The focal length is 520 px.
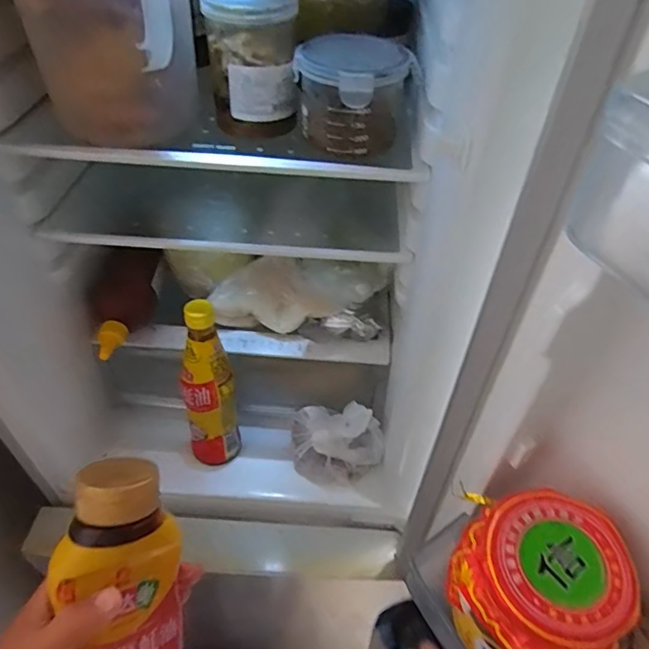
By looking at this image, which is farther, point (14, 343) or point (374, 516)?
point (374, 516)

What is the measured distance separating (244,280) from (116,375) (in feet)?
0.781

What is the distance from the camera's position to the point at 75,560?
0.326m

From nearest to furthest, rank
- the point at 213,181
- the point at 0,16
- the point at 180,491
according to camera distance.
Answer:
the point at 0,16, the point at 213,181, the point at 180,491

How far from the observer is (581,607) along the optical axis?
0.876ft

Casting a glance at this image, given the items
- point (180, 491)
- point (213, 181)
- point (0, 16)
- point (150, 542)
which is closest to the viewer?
point (150, 542)

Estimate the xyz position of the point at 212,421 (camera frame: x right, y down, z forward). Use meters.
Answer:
(-0.148, 0.129, 0.686)

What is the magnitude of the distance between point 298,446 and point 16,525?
449 millimetres

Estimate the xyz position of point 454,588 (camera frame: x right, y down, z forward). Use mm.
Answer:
(81, 165, 318)

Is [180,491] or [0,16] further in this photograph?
[180,491]

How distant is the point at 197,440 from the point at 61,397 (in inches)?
7.86

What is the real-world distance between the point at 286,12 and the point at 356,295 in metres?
0.276

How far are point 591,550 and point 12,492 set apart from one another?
2.592 feet

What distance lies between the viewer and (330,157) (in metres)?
0.492

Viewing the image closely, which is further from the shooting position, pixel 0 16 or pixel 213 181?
pixel 213 181

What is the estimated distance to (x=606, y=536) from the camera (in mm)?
294

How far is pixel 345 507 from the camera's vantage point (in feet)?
2.337

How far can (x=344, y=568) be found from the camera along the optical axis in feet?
2.272

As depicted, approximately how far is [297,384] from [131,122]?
461mm

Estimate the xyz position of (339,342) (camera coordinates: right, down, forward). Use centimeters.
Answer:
(2.1, 2.4, 69.3)

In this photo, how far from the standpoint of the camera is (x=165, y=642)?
1.216ft

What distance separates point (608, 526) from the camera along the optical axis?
0.299 metres

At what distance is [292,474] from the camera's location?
0.733 m
